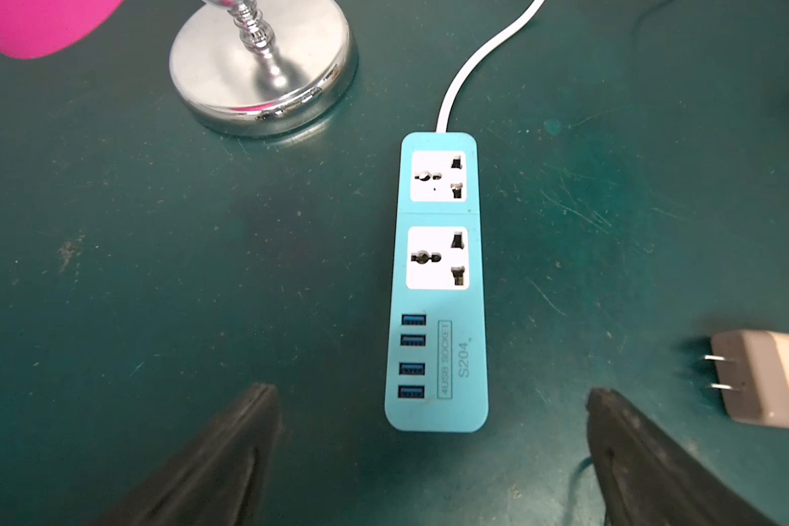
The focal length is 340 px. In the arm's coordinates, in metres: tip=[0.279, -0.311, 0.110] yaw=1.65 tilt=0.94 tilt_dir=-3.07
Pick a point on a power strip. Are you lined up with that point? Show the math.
Power strip: pixel (439, 282)
Going straight down, the gripper lands at: (435, 405)
Error right in the image ≈ 0.002 m
Error up in the image ≈ 0.053 m
Image right, in the arm's axes = (cos(yaw), sin(yaw)) = (cos(1.65), sin(1.65)) = (-0.079, 0.997)
Image up, in the arm's axes = (-sin(yaw), cos(yaw)) = (-0.997, -0.079)
Move = error right * image right + error up * image up = 0.002 * (-0.079, 0.997) + 0.053 * (-0.997, -0.079) = (-0.053, -0.002) m
Goal = tip + move = (0.279, -0.311) + (-0.053, -0.002) = (0.226, -0.313) m
Distance to move = sqrt((-0.053)^2 + (-0.002)^2) = 0.053 m
Lined up (within 0.02 m)? 0.053 >= 0.02, so no
